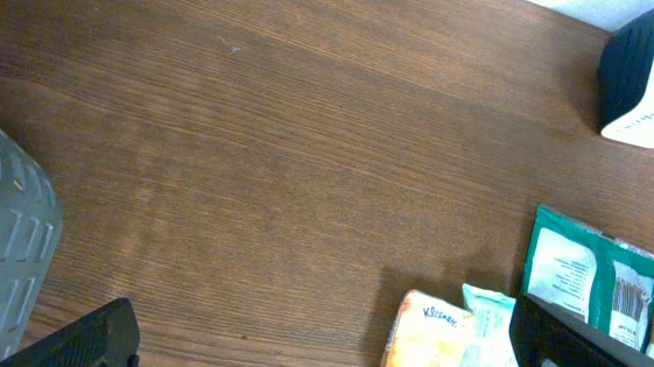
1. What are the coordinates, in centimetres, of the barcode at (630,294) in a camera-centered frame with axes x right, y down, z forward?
(27.8, 10.1, 34.3)
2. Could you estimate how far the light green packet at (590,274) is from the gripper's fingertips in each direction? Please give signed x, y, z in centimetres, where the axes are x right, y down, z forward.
(24.2, 4.9, 24.6)
